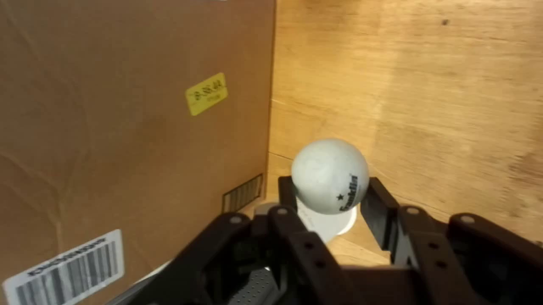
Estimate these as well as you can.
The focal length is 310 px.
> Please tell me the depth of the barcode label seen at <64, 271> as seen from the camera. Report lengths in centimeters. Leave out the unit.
22.6
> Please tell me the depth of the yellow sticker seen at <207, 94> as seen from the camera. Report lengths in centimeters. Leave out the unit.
28.7
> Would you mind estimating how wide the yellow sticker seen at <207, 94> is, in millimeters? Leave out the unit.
25
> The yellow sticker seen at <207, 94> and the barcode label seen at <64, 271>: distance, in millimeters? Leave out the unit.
179
